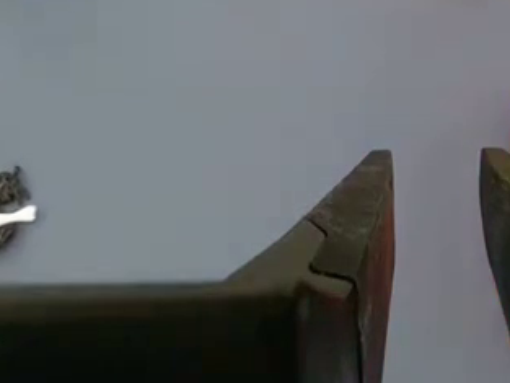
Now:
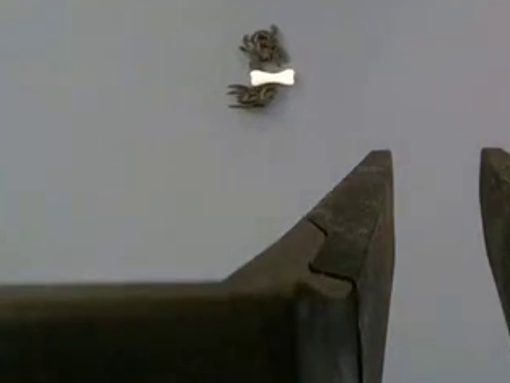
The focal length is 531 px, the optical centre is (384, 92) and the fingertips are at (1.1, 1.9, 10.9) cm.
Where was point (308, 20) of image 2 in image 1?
[53, 155]
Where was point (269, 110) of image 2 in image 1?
[7, 252]
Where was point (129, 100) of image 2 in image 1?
out of view
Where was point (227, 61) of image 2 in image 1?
out of view
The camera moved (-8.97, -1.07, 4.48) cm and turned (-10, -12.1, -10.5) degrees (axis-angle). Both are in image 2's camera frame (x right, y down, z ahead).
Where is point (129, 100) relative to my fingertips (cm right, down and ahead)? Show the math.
Same point in image 1: out of view, so can't triangulate
Depth by eye ≈ 31.4 cm
Right of the camera = (x - centre x) * depth / focal length = (129 - 384) * 31.4 / 531 = -15.1 cm
Down from the camera = (y - centre y) * depth / focal length = (100 - 92) * 31.4 / 531 = 0.5 cm
From the fingertips = (right, down, depth) - fingertips = (-15.1, 0.5, 31.4) - (1.1, 1.9, 10.9) = (-16.2, -1.4, 20.5) cm
If I closed now, would that point be between the fingertips? no
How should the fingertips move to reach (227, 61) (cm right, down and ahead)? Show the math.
Same point in image 1: out of view, so can't triangulate
Depth by eye ≈ 31.9 cm
Right of the camera = (x - centre x) * depth / focal length = (227 - 384) * 31.9 / 531 = -9.4 cm
Down from the camera = (y - centre y) * depth / focal length = (61 - 92) * 31.9 / 531 = -1.9 cm
From the fingertips = (right, down, depth) - fingertips = (-9.4, -1.9, 31.9) - (1.1, 1.9, 10.9) = (-10.5, -3.8, 21.0) cm
If I closed now, would that point be between the fingertips? no
